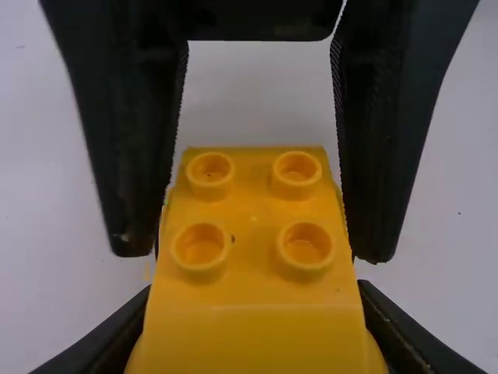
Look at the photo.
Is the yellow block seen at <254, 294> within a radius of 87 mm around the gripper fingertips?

Yes.

